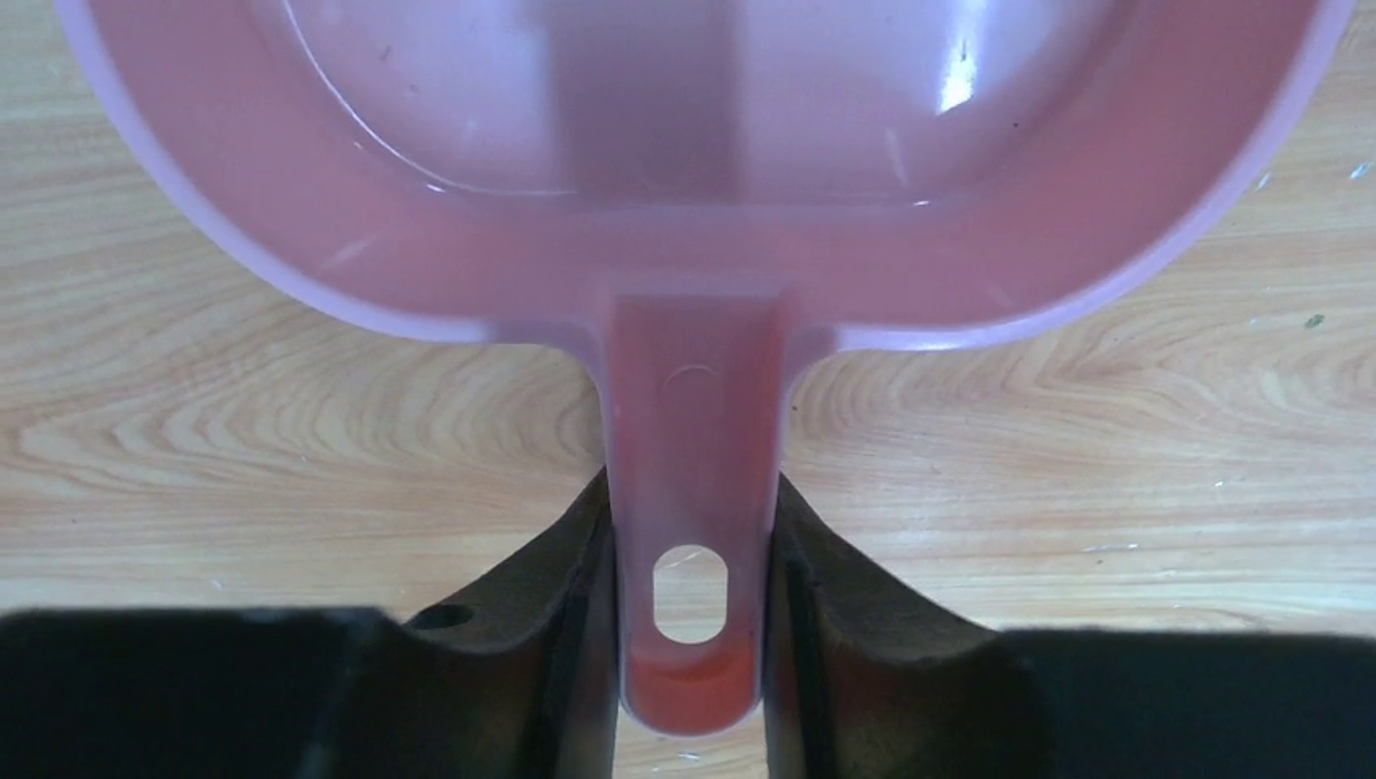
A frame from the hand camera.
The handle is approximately 2.6 cm in width.
